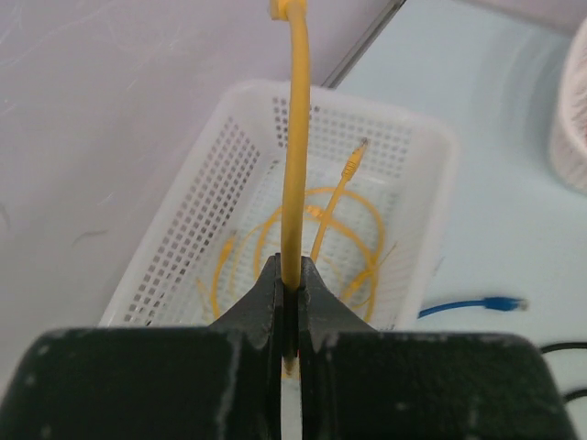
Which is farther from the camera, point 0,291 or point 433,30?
point 433,30

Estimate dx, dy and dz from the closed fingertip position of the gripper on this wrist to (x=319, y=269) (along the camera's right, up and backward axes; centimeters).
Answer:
(2.9, -3.6, -27.0)

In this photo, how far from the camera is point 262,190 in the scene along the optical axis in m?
0.469

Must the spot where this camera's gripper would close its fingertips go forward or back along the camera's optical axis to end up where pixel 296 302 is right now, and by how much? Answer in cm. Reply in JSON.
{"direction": "back", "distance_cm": 5.3}

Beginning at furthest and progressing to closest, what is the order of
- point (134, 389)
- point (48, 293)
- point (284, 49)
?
point (284, 49), point (48, 293), point (134, 389)

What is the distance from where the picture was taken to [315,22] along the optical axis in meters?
0.480

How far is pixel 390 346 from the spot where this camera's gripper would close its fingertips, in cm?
11.7

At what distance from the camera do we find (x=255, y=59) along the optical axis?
42.2 cm

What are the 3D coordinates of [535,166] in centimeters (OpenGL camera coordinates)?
(28.9, 6.8, -43.0)

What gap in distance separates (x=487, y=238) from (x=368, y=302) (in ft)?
0.514

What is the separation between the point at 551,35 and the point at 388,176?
1.052ft

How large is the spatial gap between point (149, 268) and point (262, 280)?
0.290 meters

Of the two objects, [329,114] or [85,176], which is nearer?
[85,176]

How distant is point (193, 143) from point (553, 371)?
1.473 ft

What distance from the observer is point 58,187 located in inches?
11.96

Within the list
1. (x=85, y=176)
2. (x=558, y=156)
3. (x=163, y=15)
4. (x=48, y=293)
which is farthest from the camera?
(x=558, y=156)

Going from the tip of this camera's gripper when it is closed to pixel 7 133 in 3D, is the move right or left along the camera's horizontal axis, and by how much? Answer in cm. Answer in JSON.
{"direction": "left", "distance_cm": 20.2}

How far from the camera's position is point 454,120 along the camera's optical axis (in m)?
0.468

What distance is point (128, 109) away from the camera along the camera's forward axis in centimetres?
32.0

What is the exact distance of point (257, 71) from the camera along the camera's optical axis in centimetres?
43.6

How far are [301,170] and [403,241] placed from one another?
289 mm

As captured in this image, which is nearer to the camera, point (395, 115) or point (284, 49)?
point (395, 115)

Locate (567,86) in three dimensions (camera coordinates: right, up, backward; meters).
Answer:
(0.281, 0.141, -0.369)

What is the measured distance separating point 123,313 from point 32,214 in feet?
0.387

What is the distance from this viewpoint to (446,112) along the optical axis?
1.556ft

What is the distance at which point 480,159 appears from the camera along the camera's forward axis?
1.456ft

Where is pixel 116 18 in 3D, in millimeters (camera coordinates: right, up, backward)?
(-137, 155, -270)
